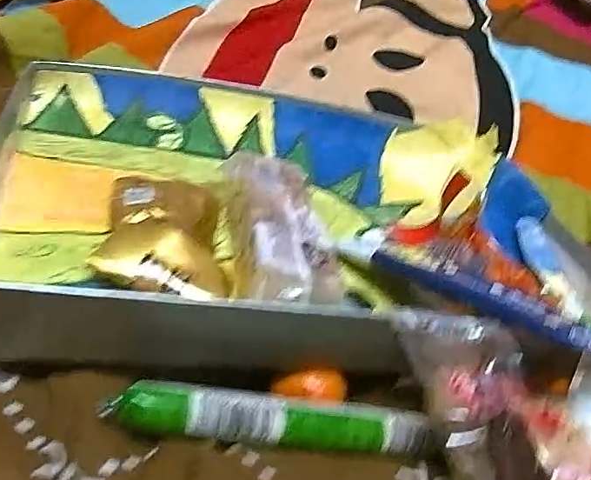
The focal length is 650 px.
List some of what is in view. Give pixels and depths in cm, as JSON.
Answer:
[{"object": "green stick snack", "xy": [267, 422], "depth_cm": 23.0}, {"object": "shallow tin box", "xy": [180, 326], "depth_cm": 23.9}, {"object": "gold packet", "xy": [154, 252], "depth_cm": 27.9}, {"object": "small orange sweet", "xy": [310, 384], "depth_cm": 26.9}]

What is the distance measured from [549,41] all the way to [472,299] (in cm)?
46.9

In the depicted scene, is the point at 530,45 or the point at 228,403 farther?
the point at 530,45

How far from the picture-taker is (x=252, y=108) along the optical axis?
46.7 cm

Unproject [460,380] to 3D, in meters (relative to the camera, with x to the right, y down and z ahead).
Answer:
(0.063, 0.052, 0.235)

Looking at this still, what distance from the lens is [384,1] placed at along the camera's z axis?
0.623 metres

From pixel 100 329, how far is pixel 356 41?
1.436 ft

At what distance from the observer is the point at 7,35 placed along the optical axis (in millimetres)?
415

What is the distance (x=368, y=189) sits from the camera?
17.94 inches

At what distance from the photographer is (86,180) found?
0.355m

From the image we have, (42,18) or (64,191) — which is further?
(42,18)

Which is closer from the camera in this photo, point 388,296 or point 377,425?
point 377,425

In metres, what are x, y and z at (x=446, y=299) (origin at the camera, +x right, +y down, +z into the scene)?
(0.072, 0.028, 0.304)

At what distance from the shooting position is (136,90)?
43.4cm

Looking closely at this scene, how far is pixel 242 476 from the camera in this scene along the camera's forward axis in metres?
0.208

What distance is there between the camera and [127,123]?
0.423 m

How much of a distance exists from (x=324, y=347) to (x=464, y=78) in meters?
0.410

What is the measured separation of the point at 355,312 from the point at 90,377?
0.357ft
